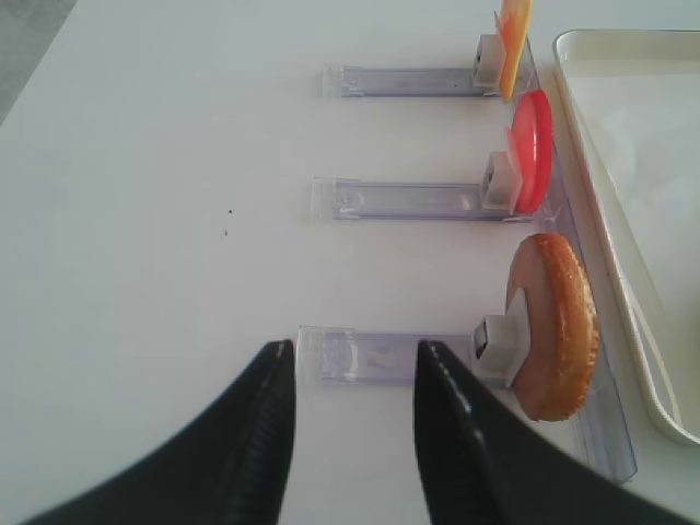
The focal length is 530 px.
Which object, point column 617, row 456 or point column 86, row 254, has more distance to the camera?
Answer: point column 86, row 254
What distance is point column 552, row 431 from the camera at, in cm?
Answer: about 26.5 centimetres
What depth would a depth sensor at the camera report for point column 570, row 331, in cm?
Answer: about 20.1 centimetres
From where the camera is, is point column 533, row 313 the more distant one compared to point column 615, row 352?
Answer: no
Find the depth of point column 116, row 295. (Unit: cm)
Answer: about 32.9 centimetres
